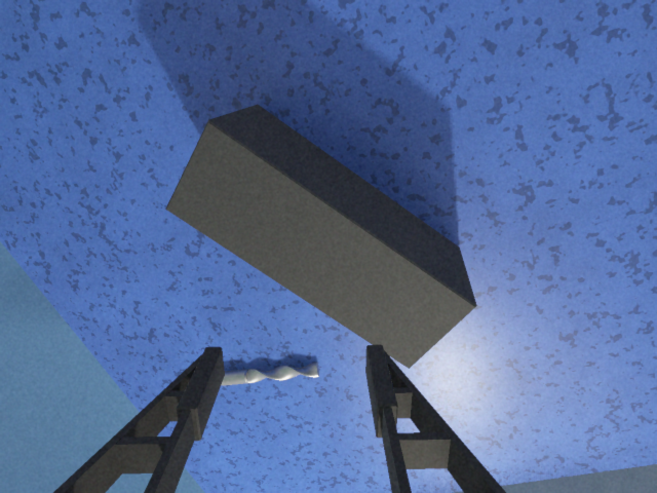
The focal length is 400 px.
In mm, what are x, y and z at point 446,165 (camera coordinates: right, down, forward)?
(75, -51, 255)

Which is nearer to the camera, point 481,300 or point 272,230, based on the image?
point 272,230

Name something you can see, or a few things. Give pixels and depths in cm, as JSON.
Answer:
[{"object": "block", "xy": [323, 233], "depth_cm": 20.7}]

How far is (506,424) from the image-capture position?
33.5 centimetres

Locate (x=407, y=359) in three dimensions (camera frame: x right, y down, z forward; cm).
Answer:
(4.5, 6.5, 23.2)

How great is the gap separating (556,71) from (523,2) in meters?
0.041

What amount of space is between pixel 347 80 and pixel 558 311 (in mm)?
215

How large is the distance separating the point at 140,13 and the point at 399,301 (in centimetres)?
23.4

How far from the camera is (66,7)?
0.253 meters

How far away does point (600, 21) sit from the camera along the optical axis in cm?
21.1

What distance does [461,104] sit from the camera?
0.783 ft

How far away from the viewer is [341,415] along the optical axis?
36.3 cm

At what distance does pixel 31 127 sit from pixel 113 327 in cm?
17.6

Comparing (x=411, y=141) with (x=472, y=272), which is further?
(x=472, y=272)

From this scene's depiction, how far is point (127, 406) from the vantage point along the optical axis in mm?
1502

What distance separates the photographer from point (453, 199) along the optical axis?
0.264m

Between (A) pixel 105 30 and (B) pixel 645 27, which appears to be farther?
(A) pixel 105 30

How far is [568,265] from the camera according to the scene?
0.883ft
